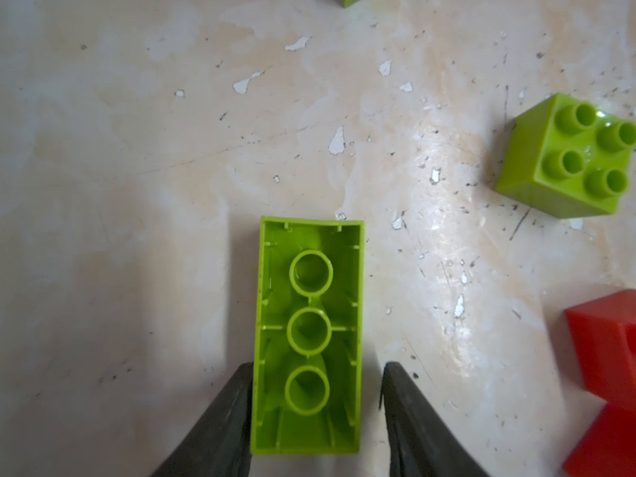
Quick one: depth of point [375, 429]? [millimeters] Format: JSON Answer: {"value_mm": 104}
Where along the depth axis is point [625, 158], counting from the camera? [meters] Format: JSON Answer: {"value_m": 0.094}
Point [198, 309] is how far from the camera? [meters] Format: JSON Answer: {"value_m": 0.100}
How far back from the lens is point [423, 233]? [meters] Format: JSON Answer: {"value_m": 0.107}
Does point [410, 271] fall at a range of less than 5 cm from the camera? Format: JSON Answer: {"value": false}
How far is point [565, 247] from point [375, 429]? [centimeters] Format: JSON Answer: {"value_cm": 10.4}
